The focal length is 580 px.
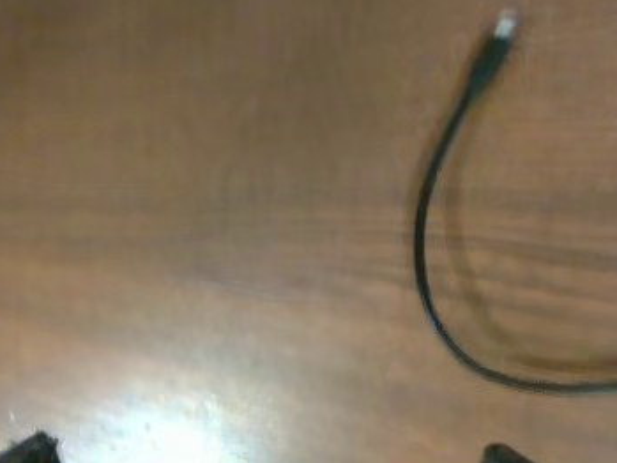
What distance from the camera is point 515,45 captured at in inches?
9.30

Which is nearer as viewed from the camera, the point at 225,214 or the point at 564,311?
the point at 564,311

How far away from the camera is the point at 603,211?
0.722 ft

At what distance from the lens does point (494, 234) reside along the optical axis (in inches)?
9.42

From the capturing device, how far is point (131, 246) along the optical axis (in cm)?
34.3

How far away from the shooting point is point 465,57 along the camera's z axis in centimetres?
24.6

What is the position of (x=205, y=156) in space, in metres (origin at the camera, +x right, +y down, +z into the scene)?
(-0.056, -0.041, 0.314)

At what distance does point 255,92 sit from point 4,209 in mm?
232

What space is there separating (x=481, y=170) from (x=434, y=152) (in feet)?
0.072

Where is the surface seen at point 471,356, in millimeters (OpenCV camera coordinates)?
(68, 53, 244)

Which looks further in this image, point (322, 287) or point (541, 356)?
point (322, 287)

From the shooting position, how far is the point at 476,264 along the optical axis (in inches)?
9.56

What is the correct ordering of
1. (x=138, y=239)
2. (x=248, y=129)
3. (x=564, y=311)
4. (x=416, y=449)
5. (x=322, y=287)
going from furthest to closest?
(x=138, y=239) > (x=248, y=129) > (x=322, y=287) > (x=416, y=449) > (x=564, y=311)

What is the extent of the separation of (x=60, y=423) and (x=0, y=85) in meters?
0.247

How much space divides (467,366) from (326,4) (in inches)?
7.01

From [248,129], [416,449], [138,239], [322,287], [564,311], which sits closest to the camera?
[564,311]

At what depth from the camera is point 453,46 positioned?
0.814 ft

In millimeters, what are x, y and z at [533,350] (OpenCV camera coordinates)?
(89, 48, 232)

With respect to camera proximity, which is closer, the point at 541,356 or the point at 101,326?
the point at 541,356

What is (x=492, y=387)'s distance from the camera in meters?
0.239

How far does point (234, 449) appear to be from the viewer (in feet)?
1.001

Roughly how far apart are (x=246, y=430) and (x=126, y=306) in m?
0.109

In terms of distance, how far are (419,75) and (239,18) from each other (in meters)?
0.106
